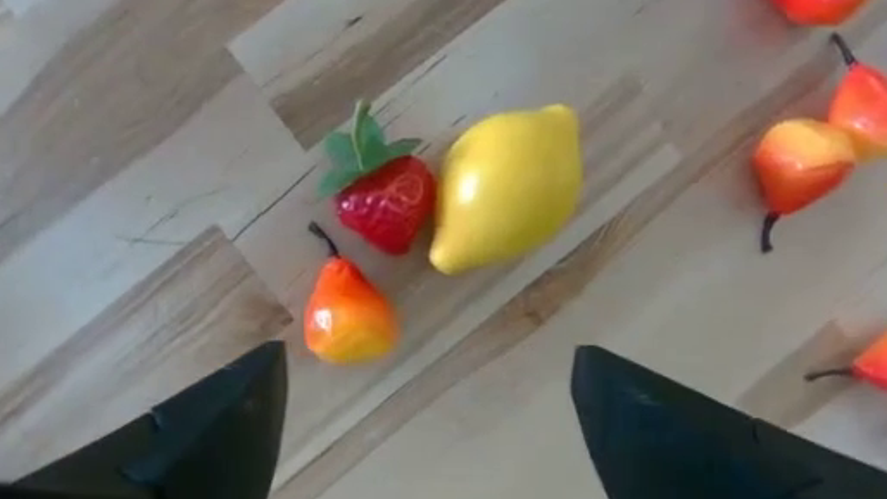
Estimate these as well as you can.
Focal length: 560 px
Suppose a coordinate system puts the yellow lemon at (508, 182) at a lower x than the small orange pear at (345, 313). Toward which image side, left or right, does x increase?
Left.
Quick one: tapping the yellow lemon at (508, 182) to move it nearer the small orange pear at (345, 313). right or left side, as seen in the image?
Right.
